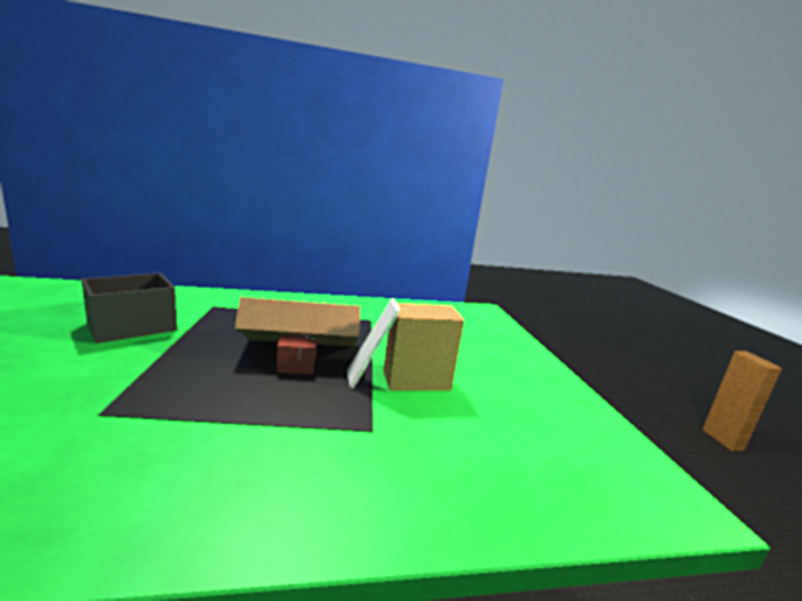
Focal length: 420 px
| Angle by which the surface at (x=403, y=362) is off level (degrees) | 90 |
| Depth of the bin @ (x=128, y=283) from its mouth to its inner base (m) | 0.07 |
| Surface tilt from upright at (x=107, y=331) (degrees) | 0 |
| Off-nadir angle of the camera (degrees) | 72 |
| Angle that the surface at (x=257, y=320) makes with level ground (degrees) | 56 |
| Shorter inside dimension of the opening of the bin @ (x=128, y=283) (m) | 0.07 |
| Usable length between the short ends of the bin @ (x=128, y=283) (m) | 0.09 |
